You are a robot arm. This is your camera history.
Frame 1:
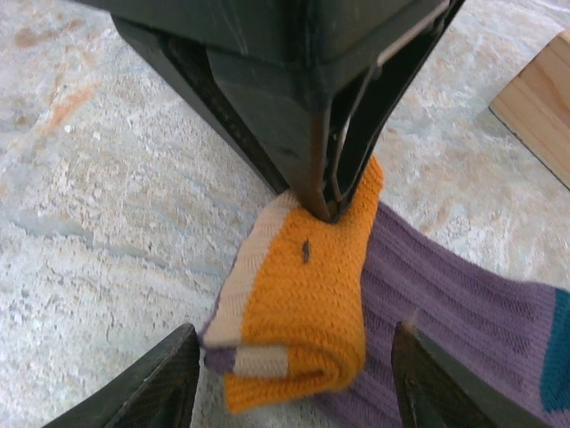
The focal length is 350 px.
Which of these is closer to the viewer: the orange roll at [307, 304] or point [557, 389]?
orange roll at [307, 304]
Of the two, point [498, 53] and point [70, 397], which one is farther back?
point [498, 53]
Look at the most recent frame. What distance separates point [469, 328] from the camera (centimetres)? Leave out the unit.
13.2
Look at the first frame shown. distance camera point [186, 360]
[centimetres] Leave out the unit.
8.4
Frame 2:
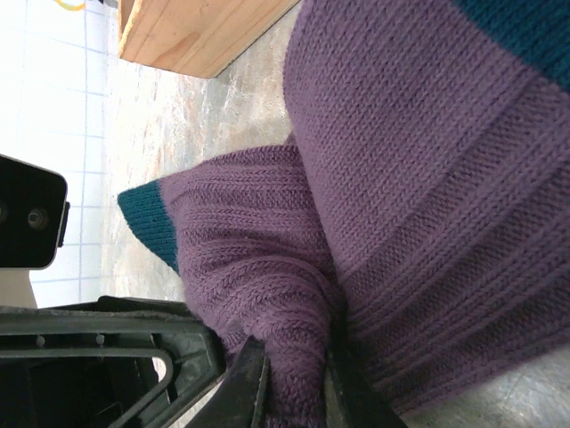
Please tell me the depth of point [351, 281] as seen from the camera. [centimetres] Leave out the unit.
9.1
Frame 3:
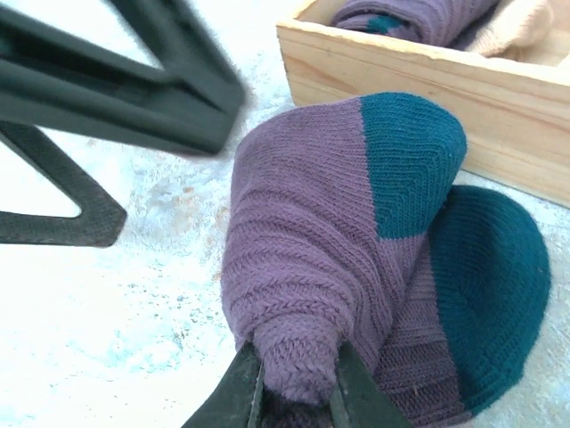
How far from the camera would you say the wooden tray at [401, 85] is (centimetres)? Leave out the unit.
14.0
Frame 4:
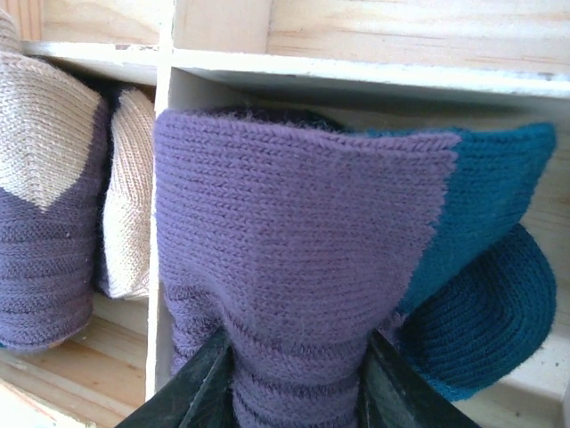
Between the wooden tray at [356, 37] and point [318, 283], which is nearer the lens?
point [318, 283]
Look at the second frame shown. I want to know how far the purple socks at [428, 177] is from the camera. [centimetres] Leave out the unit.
7.3
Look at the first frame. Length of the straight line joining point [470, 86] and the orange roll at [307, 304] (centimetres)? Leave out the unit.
19.5
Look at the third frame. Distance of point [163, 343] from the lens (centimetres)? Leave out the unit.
13.4
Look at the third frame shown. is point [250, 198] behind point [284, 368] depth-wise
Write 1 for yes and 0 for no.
1
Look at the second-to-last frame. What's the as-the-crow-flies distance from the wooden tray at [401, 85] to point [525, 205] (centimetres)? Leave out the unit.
6.8
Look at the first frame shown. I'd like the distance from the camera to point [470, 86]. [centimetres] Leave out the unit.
21.5
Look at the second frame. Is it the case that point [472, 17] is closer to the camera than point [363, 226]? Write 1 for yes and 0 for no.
1
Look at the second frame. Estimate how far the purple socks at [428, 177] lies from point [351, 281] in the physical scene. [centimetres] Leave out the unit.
3.4
